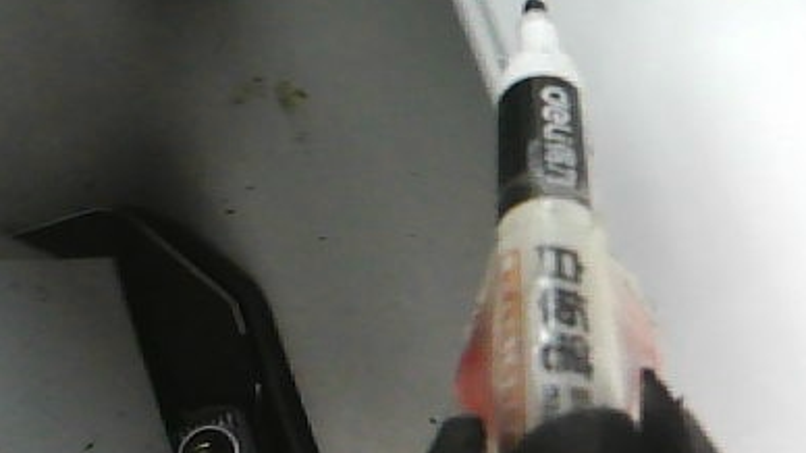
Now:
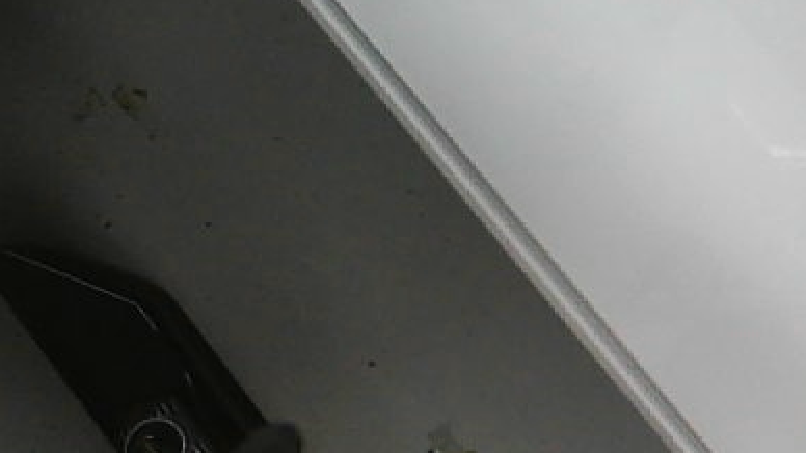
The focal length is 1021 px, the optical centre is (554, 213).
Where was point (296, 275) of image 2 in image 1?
[388, 315]
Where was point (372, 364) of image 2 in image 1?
[433, 427]
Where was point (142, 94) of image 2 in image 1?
[302, 97]
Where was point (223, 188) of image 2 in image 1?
[348, 209]
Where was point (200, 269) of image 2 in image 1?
[302, 281]
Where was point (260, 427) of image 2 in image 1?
out of view
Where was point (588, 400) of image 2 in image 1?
out of view
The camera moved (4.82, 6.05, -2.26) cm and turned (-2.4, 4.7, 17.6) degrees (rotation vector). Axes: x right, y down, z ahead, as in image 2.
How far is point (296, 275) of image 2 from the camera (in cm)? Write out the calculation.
In image 1: (388, 315)
Lens distortion: small
With the camera's turn undone = (388, 315) rotated by (2.4, -4.7, -17.6) degrees = (336, 333)
Disparity in y = 333 - 275 = 58 px
Pixels from centre = 333 - 213 = 120 px
Depth = (focal length * move down - pixels from centre * move ahead) / disparity = (1021 * 6.05 - 120 * (-2.26)) / 58 = (6177.05 - (-271.2)) / 58 = 6448.25 / 58 = 111.2 cm
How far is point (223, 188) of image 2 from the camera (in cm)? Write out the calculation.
In image 1: (348, 209)
Lens distortion: small
With the camera's turn undone = (348, 209) rotated by (2.4, -4.7, -17.6) degrees = (263, 243)
Disparity in y = 243 - 188 = 55 px
Pixels from centre = 243 - 213 = 30 px
Depth = (focal length * move down - pixels from centre * move ahead) / disparity = (1021 * 6.05 - 30 * (-2.26)) / 55 = (6177.05 - (-67.8)) / 55 = 6244.85 / 55 = 113.5 cm
